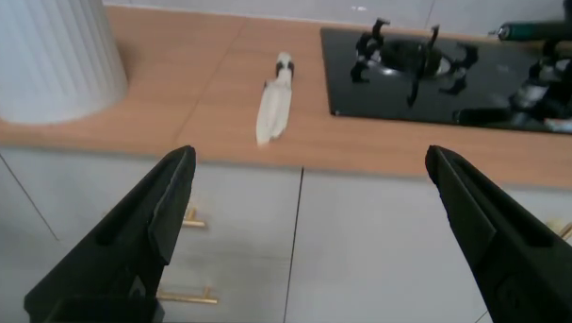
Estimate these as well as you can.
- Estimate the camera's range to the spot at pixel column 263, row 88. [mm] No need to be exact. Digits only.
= 473
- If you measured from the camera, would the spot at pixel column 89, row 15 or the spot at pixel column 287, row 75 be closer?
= spot at pixel column 89, row 15
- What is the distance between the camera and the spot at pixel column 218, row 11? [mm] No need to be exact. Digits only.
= 804
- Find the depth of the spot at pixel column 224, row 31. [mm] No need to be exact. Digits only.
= 674
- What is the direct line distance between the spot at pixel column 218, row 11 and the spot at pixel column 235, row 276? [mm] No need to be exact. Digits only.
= 655
